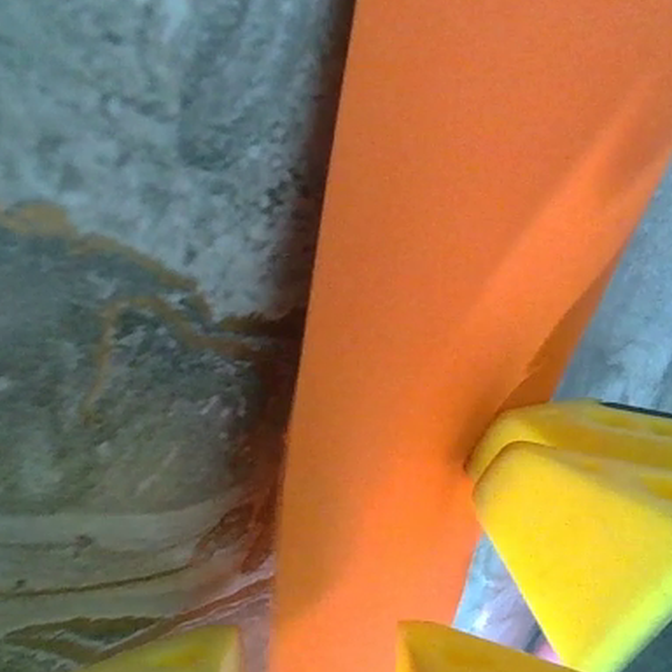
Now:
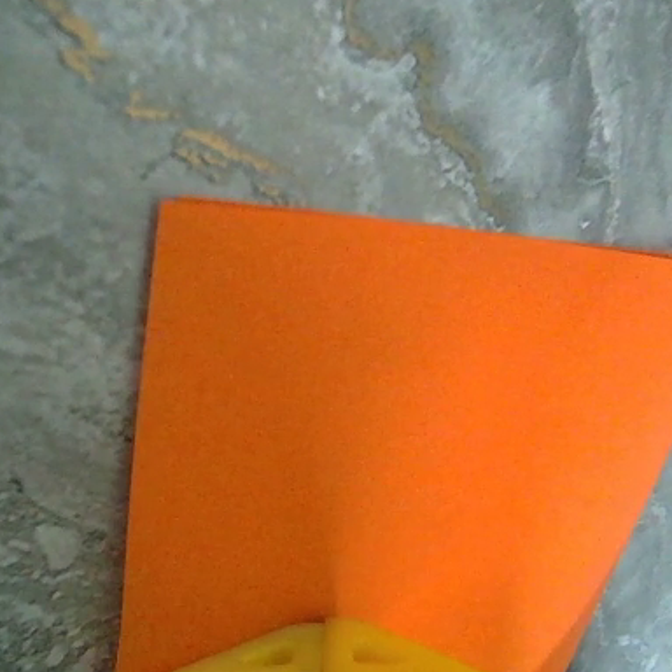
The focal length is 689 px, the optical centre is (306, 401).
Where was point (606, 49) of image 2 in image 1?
out of view
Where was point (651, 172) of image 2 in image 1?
out of view
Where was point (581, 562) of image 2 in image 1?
[591, 220]
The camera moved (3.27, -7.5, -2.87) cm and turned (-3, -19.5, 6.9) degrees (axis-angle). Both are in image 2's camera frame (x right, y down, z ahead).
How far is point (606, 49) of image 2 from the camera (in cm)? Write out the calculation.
Match in image 1: out of view, so can't triangulate
Depth by eye ≈ 7.4 cm
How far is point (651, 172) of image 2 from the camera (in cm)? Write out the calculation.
Match in image 1: out of view, so can't triangulate
Depth by eye ≈ 8.8 cm
